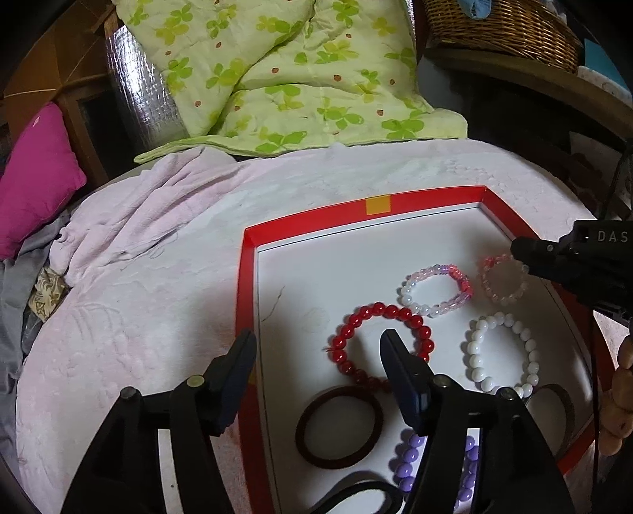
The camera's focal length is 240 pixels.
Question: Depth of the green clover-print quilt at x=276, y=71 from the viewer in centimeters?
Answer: around 45.8 centimeters

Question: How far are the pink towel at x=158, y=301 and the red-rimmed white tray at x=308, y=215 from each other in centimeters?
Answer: around 17.7 centimeters

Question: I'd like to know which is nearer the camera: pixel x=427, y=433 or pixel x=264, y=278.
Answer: pixel x=427, y=433

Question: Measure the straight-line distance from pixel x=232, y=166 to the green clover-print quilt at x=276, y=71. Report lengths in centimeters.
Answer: around 34.0 centimeters

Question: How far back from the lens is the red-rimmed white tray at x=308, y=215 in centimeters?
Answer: around 21.4 centimeters

